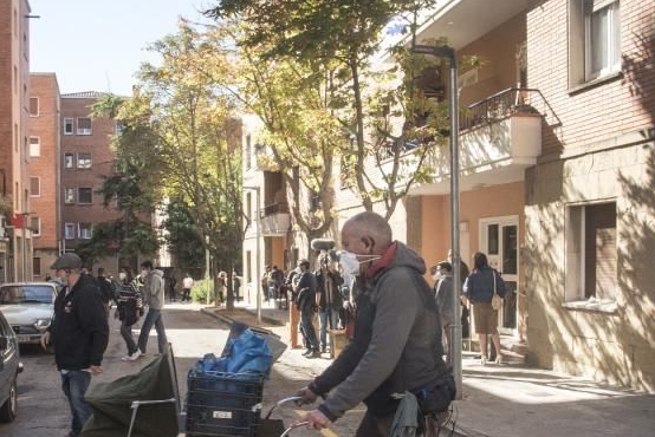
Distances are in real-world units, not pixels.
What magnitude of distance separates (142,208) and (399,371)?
5334 centimetres

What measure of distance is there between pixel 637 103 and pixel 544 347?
4361 mm

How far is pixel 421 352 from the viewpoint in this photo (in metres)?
4.17

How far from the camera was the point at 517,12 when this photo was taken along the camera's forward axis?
649 inches

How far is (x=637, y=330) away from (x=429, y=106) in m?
4.87

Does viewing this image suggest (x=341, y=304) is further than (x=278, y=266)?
No

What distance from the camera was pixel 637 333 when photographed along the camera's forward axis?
11.7m

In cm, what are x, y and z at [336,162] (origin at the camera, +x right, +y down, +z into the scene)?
(23, -152, 2385)

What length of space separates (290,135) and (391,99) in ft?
11.8

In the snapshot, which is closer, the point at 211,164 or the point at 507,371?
the point at 507,371

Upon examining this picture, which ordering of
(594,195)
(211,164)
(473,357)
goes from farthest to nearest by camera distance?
(211,164)
(473,357)
(594,195)

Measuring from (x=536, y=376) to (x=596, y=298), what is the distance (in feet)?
4.88

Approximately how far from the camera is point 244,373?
409cm

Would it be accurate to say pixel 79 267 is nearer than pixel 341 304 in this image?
Yes

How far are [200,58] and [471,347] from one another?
12453 millimetres

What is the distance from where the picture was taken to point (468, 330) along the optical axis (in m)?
17.4

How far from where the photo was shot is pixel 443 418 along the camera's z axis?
435 cm

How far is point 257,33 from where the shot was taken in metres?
14.6

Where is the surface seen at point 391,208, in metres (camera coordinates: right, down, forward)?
(1.06, -0.16, 14.45)

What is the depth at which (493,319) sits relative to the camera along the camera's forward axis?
49.1 ft

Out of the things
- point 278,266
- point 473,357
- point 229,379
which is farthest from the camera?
point 278,266

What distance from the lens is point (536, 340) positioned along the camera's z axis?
1449 centimetres

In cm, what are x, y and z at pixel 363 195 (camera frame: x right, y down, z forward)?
(58, -37, 1417)
